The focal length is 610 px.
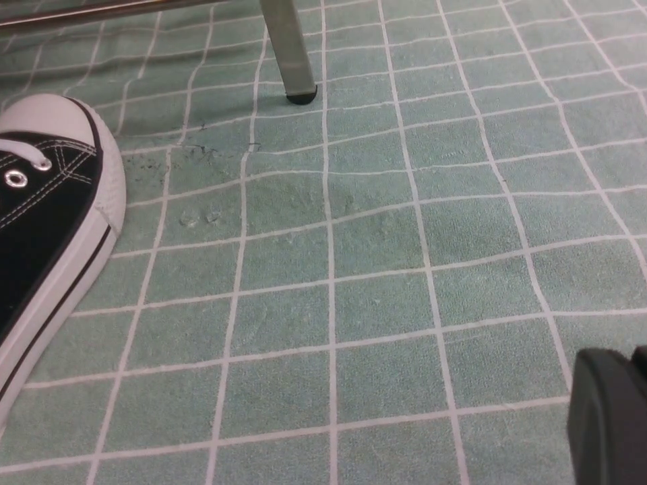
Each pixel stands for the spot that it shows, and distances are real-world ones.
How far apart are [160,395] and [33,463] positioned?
5.7cm

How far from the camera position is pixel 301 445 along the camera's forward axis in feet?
0.819

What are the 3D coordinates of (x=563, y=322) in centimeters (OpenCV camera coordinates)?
(10.7, 3.6, 26.7)

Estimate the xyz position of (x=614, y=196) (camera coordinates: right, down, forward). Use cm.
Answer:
(15.5, -2.5, 31.7)

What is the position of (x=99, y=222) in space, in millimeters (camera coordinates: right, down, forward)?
(-122, -11, 345)

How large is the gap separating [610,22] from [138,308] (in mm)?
389

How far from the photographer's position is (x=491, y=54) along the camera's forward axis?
0.444 metres

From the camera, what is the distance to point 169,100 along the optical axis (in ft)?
1.551

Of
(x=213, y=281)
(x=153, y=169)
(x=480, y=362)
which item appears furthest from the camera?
(x=153, y=169)

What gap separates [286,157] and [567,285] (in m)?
0.194

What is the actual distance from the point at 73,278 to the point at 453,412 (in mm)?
205

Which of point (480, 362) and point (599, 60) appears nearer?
point (480, 362)

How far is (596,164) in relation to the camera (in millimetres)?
338

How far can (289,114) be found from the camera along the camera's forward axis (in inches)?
16.99

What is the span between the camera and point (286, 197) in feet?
1.200

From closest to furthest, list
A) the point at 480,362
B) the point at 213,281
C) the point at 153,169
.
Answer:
the point at 480,362 < the point at 213,281 < the point at 153,169

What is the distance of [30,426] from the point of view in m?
0.282

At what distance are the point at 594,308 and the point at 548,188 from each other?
86 millimetres

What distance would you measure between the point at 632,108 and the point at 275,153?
0.739 feet

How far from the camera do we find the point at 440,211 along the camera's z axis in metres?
0.333

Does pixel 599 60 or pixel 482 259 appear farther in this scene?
pixel 599 60

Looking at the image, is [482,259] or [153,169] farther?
[153,169]

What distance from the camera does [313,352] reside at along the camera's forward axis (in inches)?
11.06
